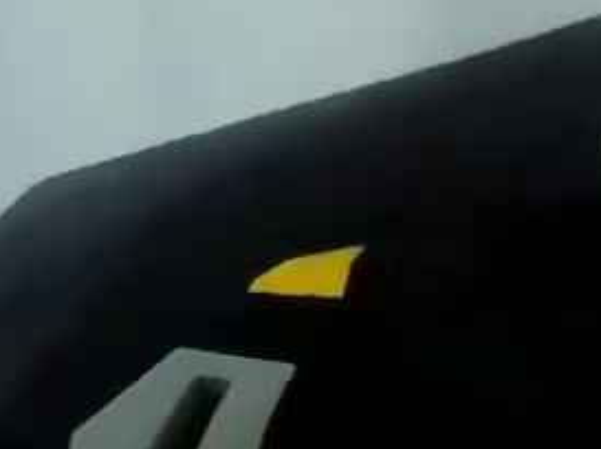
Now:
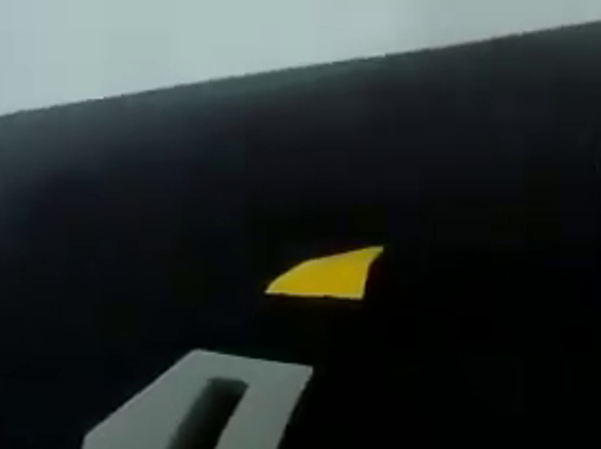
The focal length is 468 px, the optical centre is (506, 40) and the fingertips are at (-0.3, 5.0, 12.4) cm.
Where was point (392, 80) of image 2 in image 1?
[406, 98]
